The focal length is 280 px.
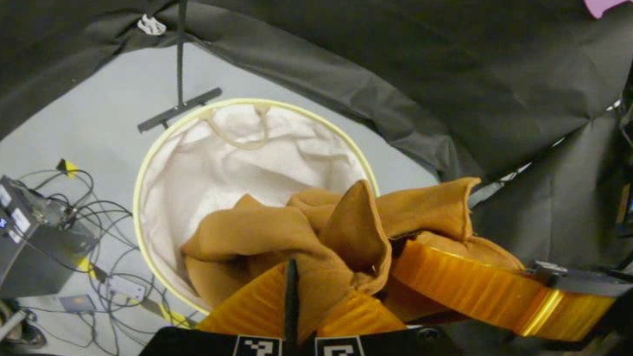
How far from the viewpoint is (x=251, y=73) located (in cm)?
96.9

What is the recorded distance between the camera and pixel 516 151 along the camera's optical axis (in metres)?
0.82

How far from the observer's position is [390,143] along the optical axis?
3.186 feet

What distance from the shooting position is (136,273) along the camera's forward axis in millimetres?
620

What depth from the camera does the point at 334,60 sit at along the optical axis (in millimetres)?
875

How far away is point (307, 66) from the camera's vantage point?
35.42 inches

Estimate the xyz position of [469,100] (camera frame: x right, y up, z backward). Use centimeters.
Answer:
(50.7, 27.0, -77.4)

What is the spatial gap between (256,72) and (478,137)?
874 millimetres

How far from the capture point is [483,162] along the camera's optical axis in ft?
3.09

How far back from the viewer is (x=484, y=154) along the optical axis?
2.953 feet

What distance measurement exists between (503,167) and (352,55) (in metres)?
0.75

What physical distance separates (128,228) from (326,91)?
0.83 m

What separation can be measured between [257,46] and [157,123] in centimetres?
48.2

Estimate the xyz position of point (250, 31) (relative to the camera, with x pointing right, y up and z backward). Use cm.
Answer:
(-23.8, 60.1, -85.5)

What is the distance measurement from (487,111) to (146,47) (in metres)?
1.31

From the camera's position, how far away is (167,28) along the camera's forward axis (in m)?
0.86

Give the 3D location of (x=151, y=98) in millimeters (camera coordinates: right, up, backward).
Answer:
(-574, 299, -797)

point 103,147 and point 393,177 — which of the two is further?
point 393,177

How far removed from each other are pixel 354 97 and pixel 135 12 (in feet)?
3.21

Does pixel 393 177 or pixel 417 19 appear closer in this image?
pixel 417 19

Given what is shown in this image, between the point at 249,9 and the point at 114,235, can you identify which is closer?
the point at 114,235
